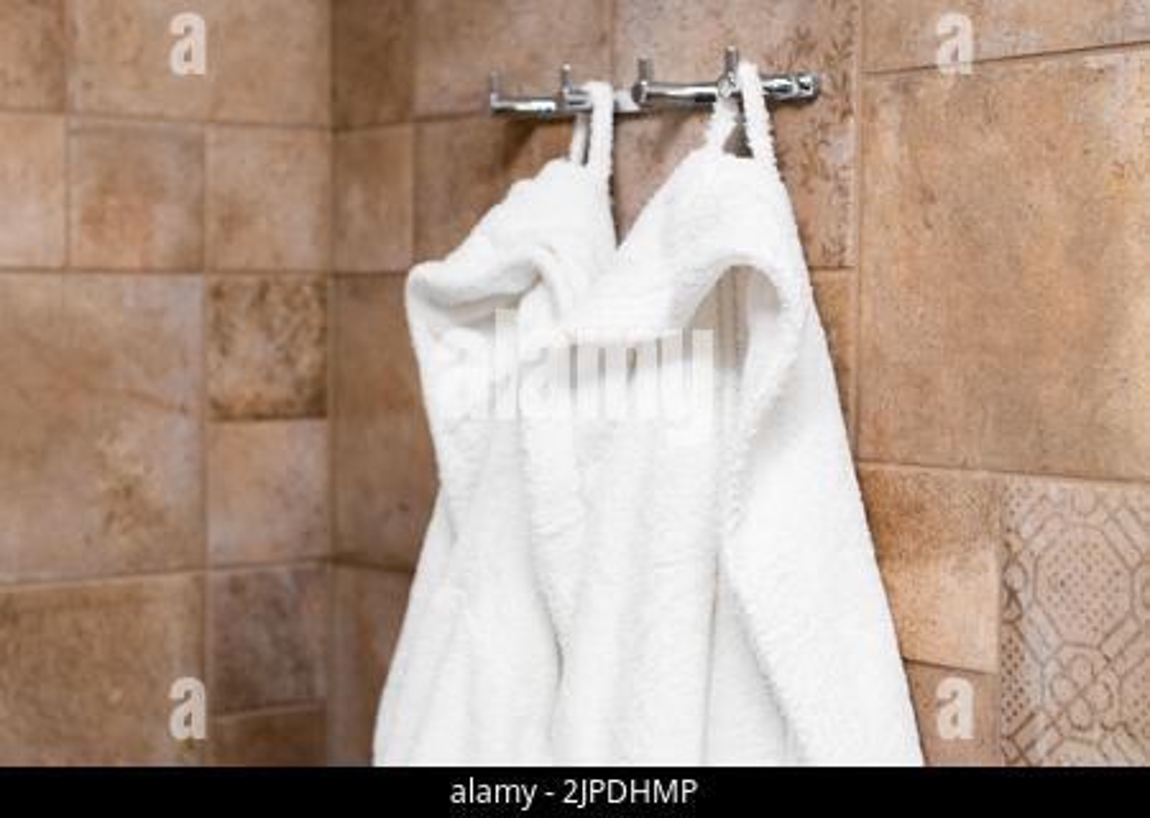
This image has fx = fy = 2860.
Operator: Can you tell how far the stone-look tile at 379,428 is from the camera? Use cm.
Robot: I'd estimate 294.1 centimeters.
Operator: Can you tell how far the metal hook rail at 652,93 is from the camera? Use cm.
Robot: I'd estimate 255.4 centimeters.
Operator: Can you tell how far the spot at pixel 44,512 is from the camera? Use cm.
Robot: I'd estimate 279.1 centimeters.
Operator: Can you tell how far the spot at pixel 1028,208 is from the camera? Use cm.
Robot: I'd estimate 232.2 centimeters.
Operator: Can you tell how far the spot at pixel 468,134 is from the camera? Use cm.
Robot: I'd estimate 281.9 centimeters.
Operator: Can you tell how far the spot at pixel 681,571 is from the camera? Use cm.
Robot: I'd estimate 241.7 centimeters.
